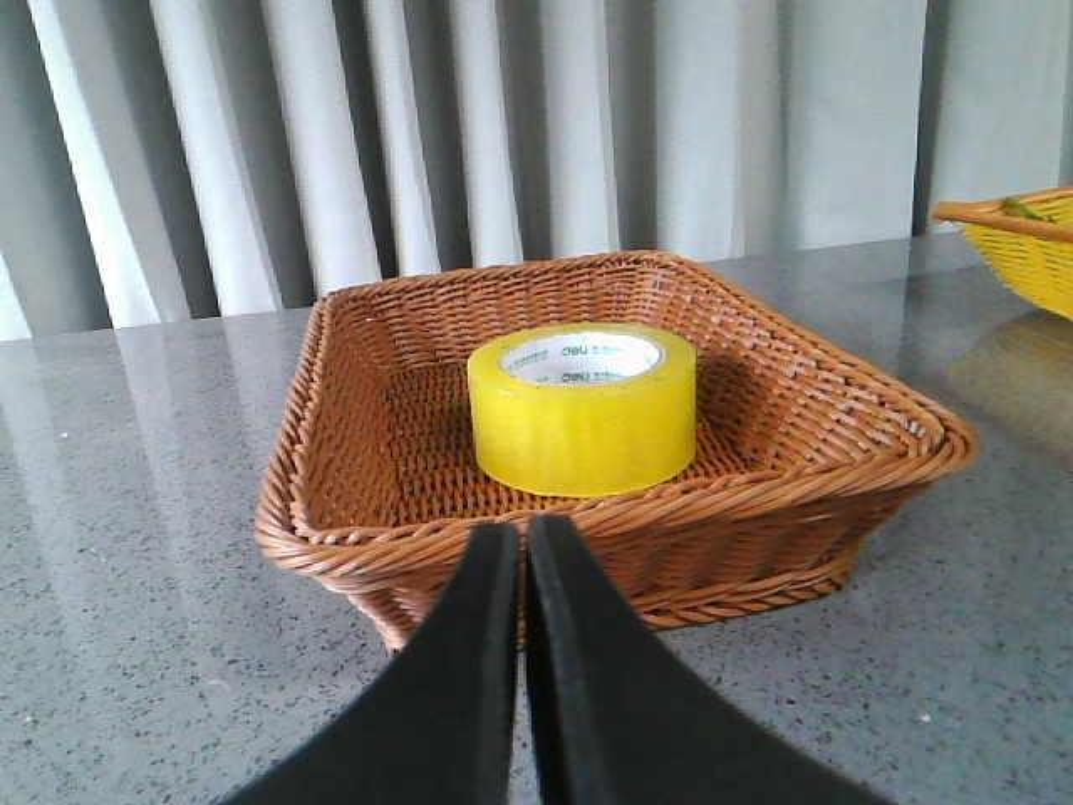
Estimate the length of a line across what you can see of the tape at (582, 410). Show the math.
True size ≈ 10.3 cm
Opposite edges: (471, 409), (694, 409)
Apparent size = 694 - 471 = 223 px
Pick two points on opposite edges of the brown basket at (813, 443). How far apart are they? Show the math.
True size ≈ 24.1 cm
Opposite edges: (269, 467), (954, 416)
Apparent size = √((954 - 269)² + (467 - 416)²) = 687 px
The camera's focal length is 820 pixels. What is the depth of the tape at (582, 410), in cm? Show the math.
Distance = focal length · true size / apparent size = 820 · 10.3 / 223 = 37.9 cm
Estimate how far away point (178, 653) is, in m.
0.303
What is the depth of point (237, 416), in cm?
51.4
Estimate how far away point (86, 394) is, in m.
0.571
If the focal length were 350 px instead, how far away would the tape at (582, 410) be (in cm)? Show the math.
Distance = focal length · true size / apparent size = 350 · 10.3 / 223 = 16.2 cm
